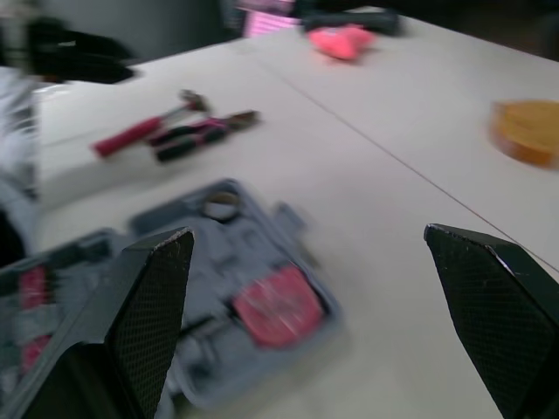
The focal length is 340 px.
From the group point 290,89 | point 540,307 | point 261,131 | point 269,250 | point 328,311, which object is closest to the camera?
point 540,307

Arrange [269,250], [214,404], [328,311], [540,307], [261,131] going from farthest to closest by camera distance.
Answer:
[261,131]
[269,250]
[328,311]
[214,404]
[540,307]

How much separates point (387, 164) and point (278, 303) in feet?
0.72

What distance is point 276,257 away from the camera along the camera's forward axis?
0.964 feet

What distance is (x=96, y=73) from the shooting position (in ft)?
1.15

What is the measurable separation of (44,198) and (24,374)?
23.1 centimetres

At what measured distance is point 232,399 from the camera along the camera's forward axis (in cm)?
21.6

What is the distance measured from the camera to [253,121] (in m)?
0.48

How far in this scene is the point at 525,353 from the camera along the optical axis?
0.204 ft

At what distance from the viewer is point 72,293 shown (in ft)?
0.94

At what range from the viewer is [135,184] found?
400 millimetres

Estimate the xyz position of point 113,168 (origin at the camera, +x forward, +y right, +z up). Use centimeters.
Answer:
(42.7, -21.0, 5.2)

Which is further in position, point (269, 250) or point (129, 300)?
point (269, 250)

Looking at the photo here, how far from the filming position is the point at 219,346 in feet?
0.80

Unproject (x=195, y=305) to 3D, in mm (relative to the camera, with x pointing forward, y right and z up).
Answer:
(267, -67, -75)

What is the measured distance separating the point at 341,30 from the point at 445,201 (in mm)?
414

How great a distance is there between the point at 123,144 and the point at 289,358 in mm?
374

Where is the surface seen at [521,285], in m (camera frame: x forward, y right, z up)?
(0.063, 0.045, -0.014)

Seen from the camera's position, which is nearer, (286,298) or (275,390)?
(275,390)

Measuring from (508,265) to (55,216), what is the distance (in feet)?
1.39

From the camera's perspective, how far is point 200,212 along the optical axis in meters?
0.34

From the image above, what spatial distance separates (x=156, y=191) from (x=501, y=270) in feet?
1.21

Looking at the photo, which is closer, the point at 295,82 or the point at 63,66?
the point at 63,66
